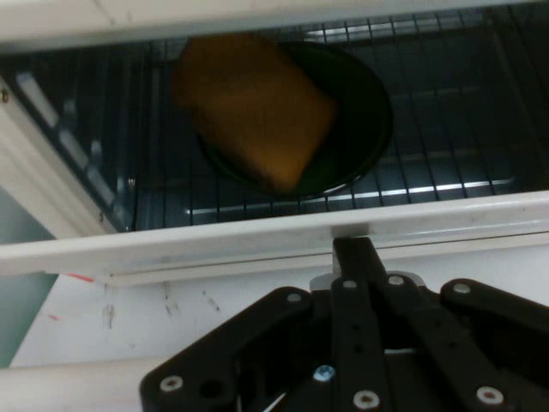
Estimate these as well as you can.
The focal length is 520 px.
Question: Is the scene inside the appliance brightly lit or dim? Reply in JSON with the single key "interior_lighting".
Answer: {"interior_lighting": "dim"}

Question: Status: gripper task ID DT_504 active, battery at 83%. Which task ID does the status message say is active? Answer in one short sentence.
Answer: The active task ID is DT_504.

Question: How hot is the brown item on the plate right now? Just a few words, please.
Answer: Can't tell from a photo

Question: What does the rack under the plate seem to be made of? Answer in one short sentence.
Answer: It seems to be made of metal wire.

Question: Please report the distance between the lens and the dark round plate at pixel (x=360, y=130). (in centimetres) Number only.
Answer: 39.7

